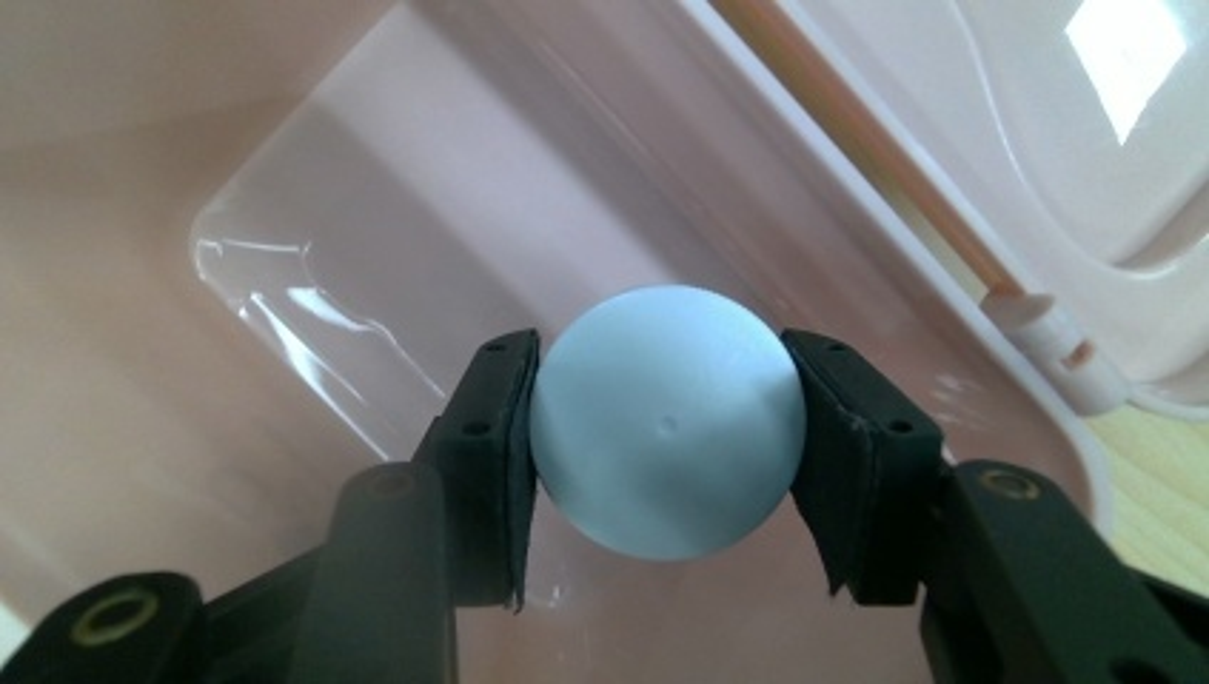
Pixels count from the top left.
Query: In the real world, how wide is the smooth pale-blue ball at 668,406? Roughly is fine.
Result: Close to 4 cm.
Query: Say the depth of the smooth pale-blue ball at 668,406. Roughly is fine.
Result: It's about 9 cm away.
